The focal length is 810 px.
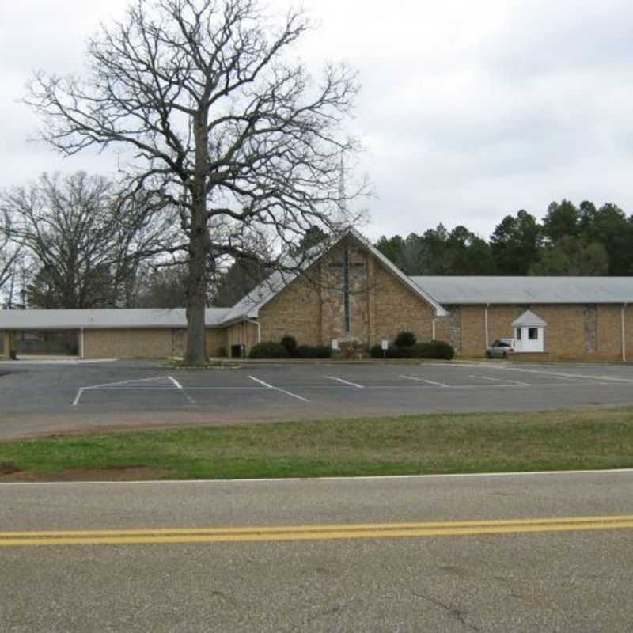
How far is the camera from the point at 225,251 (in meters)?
37.0

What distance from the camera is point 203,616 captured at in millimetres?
4742

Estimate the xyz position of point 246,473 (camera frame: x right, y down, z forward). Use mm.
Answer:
(-881, 1977, 10141)

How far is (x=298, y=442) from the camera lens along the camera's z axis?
1295 cm

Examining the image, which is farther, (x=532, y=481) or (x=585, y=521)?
(x=532, y=481)

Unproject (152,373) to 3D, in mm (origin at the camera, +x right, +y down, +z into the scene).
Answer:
(-6565, 2262, 32219)

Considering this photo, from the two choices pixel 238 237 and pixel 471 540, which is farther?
pixel 238 237

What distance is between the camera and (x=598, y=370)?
35.3 m

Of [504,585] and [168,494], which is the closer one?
[504,585]

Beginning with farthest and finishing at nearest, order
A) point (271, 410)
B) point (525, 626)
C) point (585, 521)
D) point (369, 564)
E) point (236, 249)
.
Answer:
point (236, 249) > point (271, 410) > point (585, 521) > point (369, 564) > point (525, 626)

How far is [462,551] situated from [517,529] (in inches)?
36.8

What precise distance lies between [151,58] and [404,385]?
20.4 metres

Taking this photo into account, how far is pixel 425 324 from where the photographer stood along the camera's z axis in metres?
47.9

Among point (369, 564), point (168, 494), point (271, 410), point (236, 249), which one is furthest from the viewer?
point (236, 249)

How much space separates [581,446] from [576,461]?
149cm

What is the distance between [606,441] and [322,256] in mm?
28175

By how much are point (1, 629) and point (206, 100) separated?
119 feet

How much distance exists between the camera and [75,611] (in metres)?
4.80

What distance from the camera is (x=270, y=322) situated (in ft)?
153

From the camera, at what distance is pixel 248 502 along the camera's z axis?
8.03 meters

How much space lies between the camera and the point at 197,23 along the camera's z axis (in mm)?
37969

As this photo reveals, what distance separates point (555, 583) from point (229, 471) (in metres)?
5.61

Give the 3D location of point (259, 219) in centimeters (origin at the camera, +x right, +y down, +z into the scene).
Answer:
(-259, -443, 3684)
